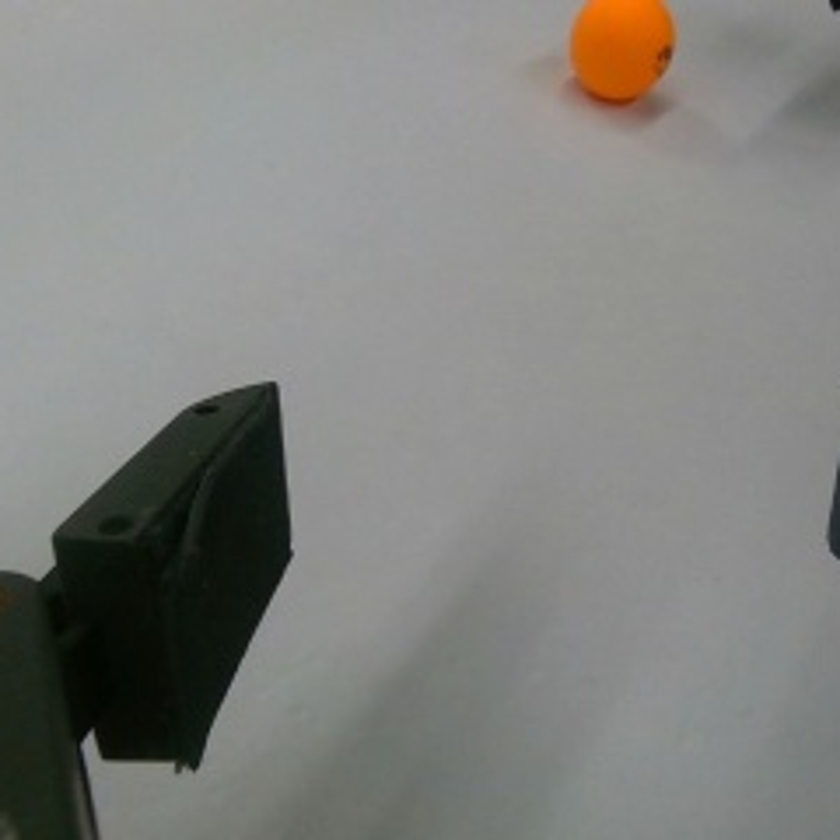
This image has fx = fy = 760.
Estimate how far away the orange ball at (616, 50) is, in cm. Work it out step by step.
Actual size ≈ 3.7 cm
Opposite edges: (572, 50), (670, 50)
Size in pixels = 670 − 572 = 98 px
Depth = focal length × actual size ÷ size in pixels = 760 × 3.7 ÷ 98 = 28.7 cm
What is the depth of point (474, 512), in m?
0.175
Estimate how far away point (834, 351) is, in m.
0.228
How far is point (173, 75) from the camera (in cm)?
27.2
